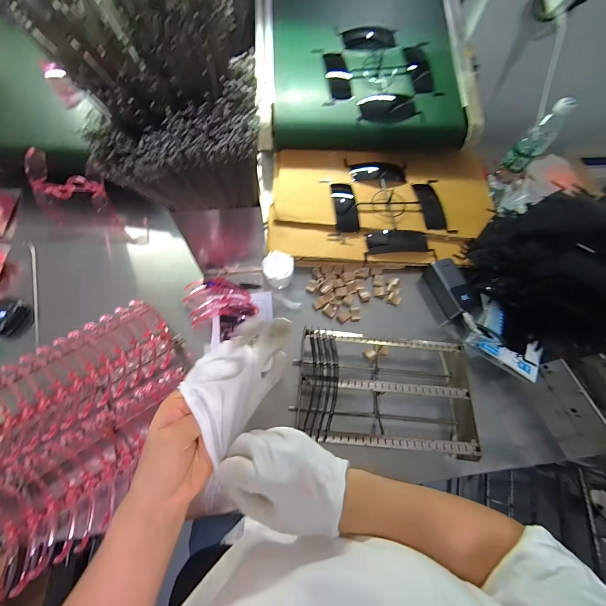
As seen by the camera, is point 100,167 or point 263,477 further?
point 100,167

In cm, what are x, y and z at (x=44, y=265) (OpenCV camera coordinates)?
(-57.5, -8.4, 61.9)

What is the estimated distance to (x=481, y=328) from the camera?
1.917ft

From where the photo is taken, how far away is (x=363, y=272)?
64.6 cm

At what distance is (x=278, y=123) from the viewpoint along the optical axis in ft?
2.388

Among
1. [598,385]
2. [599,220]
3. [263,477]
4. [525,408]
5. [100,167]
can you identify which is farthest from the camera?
[525,408]

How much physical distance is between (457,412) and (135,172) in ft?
2.114

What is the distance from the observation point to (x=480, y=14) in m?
0.742

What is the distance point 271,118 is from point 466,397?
74.6 cm

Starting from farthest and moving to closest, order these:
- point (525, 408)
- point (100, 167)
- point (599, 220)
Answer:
point (525, 408) → point (599, 220) → point (100, 167)

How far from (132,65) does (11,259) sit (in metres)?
0.594

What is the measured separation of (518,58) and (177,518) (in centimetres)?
136.2

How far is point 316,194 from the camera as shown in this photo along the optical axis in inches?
27.71

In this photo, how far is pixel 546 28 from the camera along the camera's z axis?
0.806m

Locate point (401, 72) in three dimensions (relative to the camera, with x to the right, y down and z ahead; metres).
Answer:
(0.263, -0.614, 0.742)

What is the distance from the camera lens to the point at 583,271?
48.3 centimetres

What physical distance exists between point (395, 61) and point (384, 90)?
0.345 ft

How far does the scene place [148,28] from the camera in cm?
29.1

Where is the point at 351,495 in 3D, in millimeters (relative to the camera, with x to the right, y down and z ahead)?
(50, 196, 284)

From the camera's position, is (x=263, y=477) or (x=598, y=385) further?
(x=598, y=385)

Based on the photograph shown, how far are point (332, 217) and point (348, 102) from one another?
322 millimetres

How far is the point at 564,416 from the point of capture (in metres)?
0.556

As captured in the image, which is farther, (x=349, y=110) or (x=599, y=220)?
(x=349, y=110)
